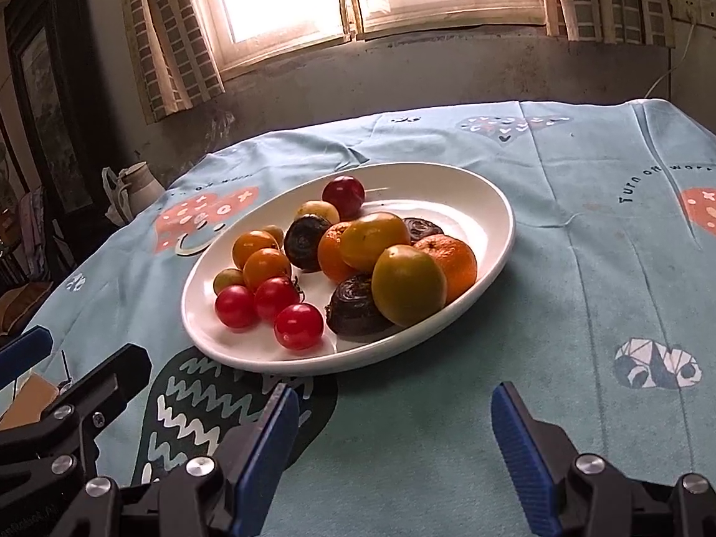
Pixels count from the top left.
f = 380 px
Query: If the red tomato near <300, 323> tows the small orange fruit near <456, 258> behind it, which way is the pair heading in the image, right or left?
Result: left
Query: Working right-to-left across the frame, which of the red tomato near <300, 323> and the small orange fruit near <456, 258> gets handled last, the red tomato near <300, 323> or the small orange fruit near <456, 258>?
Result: the red tomato
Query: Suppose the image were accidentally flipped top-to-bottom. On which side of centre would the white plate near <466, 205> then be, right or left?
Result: right
